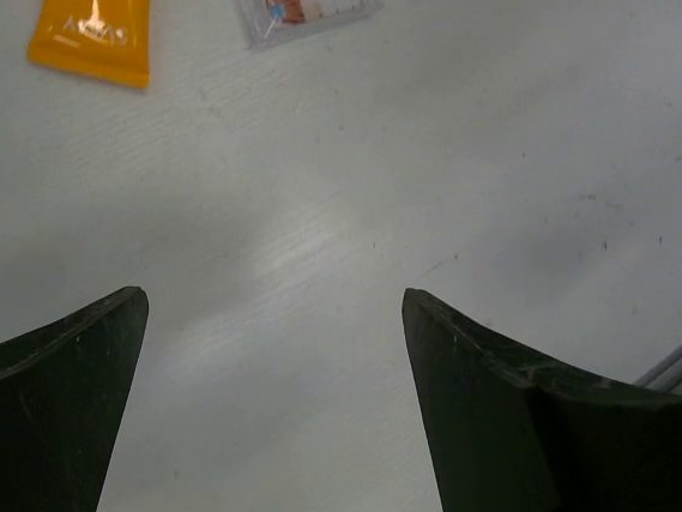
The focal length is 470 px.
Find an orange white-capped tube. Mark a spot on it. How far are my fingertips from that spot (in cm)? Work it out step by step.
Where the fingertips would meet: at (272, 298), depth ≈ 14.9 cm
Orange white-capped tube: at (91, 31), depth ≈ 18.0 cm
Forward = object depth - fingertip depth = 18.0 - 14.9 = 3.1 cm
Right of the fingertips ≈ -7.1 cm
Down from the fingertips ≈ -9.9 cm
Straight-line distance = √(forward² + right² + down²) = √(3.1² + (-7.1)² + (-9.9)²) = 12.6 cm
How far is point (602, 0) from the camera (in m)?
0.277
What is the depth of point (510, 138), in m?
0.266
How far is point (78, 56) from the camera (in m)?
0.182
